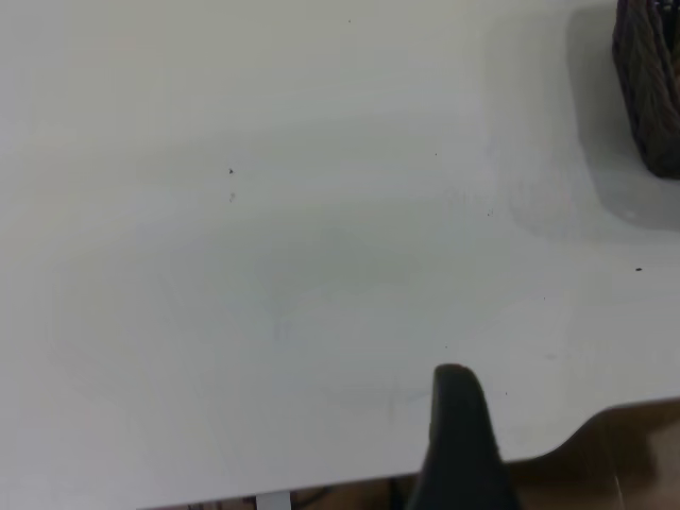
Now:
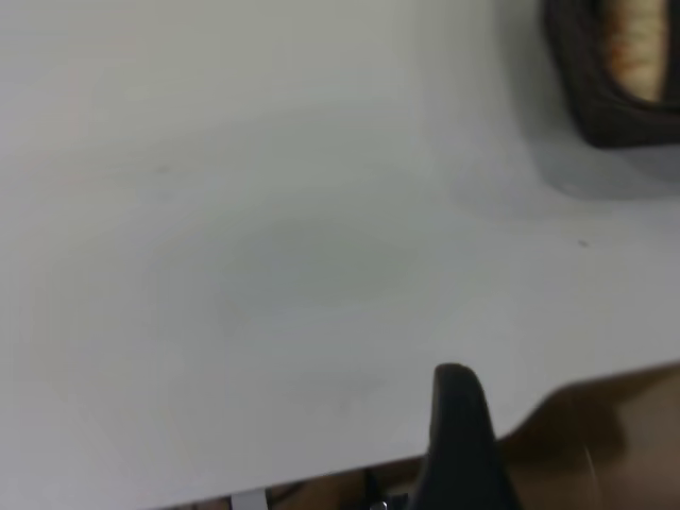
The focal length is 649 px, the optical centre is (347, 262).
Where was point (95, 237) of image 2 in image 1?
[166, 230]
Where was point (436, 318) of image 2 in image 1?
[488, 332]
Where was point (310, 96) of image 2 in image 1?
[378, 108]
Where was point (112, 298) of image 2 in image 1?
[179, 289]
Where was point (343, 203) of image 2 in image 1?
[404, 214]
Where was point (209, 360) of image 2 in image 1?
[267, 356]
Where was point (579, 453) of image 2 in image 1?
[608, 479]
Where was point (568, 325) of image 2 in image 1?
[620, 350]
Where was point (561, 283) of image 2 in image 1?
[615, 308]
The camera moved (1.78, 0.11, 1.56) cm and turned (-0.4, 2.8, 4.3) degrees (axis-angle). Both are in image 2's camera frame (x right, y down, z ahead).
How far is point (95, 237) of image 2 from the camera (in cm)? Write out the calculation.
In image 1: (166, 230)
Lens distortion: small
Without the rotation = (166, 230) rotated by (0.4, -2.8, -4.3) degrees = (129, 240)
Shift in x = 129 - 95 = 34 px
Pixels from centre = 129 - 347 = -218 px
Depth = (focal length · move right - pixels from centre · move ahead) / shift = (649 · 1.78 - (-218) · 1.56) / 34 = (1155.22 - (-340.08)) / 34 = 1495.3 / 34 = 44.0 cm
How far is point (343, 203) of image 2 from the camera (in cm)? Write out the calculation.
In image 1: (404, 214)
Lens distortion: small
Without the rotation = (404, 214) rotated by (0.4, -2.8, -4.3) degrees = (368, 207)
Shift in x = 368 - 343 = 25 px
Pixels from centre = 368 - 347 = 21 px
Depth = (focal length · move right - pixels from centre · move ahead) / shift = (649 · 1.78 - 21 · 1.56) / 25 = (1155.22 - 32.76) / 25 = 1122.46 / 25 = 44.9 cm
